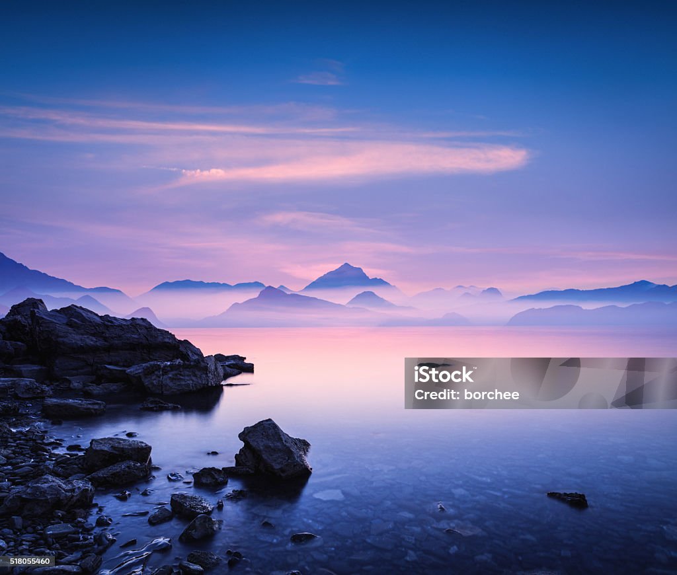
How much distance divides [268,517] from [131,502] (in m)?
3.53

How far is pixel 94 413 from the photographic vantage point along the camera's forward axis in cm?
2200

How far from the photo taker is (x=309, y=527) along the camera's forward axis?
10789mm

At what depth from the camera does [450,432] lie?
19.7 metres

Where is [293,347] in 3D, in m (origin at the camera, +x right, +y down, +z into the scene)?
(-6.34, 8.38, 65.44)

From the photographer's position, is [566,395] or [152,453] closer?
[152,453]

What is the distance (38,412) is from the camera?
21.9m

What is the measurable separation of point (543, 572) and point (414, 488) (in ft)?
14.9

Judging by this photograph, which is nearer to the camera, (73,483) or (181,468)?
(73,483)

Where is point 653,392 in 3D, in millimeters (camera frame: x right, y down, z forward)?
(19033, 6371, 28219)

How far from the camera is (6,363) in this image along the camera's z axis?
31.0 m

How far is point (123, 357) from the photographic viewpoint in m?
32.2

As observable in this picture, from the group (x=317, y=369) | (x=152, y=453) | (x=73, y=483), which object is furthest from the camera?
(x=317, y=369)

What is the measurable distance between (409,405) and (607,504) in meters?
13.4

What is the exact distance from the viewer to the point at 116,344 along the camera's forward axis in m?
32.3

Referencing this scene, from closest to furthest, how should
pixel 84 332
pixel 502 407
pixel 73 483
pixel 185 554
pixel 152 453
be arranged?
pixel 185 554 < pixel 73 483 < pixel 152 453 < pixel 502 407 < pixel 84 332

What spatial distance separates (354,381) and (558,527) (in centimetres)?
2297

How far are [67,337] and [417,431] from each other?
23.9 meters

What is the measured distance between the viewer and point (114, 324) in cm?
3306

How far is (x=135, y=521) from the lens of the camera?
34.8 ft

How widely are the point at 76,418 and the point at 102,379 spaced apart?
1010 cm

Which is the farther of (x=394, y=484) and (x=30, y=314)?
(x=30, y=314)

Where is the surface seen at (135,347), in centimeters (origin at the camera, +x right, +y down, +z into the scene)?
(-1434, 422, 3294)
